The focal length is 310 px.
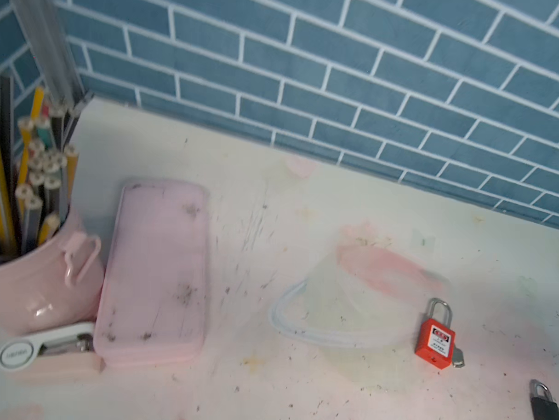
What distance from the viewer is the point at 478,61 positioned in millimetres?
433

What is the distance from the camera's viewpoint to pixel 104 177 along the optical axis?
1.464 feet

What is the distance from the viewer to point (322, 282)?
394 millimetres

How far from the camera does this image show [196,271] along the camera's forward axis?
0.35 metres

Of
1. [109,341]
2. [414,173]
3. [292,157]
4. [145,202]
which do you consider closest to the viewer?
[109,341]

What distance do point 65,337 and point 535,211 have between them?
0.79 meters

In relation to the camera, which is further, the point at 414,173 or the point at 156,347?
the point at 414,173

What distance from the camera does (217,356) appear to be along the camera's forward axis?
0.32 m

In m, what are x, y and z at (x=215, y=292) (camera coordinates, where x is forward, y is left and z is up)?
(0.365, 0.072, -0.091)

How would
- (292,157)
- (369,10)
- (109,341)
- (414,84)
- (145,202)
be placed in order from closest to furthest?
(109,341) → (145,202) → (369,10) → (414,84) → (292,157)

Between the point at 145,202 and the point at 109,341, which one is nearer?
the point at 109,341

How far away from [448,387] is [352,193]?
0.30 m

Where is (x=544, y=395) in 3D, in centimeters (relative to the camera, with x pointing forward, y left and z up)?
(33.0, -34.9, -22.6)

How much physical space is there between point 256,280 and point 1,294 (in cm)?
21.7

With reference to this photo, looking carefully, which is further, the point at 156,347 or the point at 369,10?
the point at 369,10

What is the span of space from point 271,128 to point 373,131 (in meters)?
0.18

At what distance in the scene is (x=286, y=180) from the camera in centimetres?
50.3

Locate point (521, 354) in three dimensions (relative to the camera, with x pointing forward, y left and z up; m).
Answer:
(0.367, -0.341, -0.188)

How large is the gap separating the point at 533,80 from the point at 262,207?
17.00 inches

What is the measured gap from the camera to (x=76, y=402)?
0.28 m

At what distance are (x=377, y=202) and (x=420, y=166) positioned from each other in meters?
0.13

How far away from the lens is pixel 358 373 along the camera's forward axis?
32.4 cm

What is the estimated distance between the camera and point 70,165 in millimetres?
220
